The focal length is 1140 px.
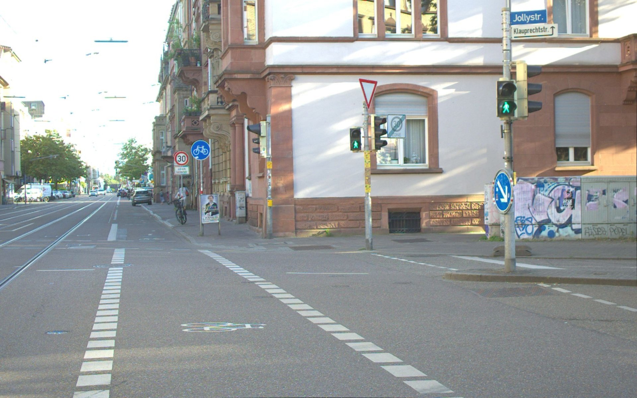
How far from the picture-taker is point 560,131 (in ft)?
110

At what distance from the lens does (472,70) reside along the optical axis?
1304 inches

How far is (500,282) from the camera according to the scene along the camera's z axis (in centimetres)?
1672

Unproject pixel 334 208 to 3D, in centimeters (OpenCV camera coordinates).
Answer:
(52, 37, 3258)

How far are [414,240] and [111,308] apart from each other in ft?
55.8

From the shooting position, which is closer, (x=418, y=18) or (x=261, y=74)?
(x=261, y=74)

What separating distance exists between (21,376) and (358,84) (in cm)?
2440

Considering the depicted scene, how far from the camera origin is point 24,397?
811 cm

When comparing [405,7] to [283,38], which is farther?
[405,7]

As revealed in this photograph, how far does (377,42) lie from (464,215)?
5.61m

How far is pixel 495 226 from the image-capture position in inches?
1171

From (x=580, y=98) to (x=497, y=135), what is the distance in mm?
2810

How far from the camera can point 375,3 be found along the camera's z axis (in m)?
38.4

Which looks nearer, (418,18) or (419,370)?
(419,370)

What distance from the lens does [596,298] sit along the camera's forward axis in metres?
14.7

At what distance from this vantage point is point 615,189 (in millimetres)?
29241

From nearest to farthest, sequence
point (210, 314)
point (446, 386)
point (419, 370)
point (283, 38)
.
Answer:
point (446, 386) < point (419, 370) < point (210, 314) < point (283, 38)

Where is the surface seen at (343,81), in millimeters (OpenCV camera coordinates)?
(774, -3256, 32672)

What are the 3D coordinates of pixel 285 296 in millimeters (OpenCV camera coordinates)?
(-418, 1347, 15267)

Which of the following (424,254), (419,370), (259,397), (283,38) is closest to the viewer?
(259,397)

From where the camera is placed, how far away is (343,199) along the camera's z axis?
32.6 m

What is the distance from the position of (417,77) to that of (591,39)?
5.31m

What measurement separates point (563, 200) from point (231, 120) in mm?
21054
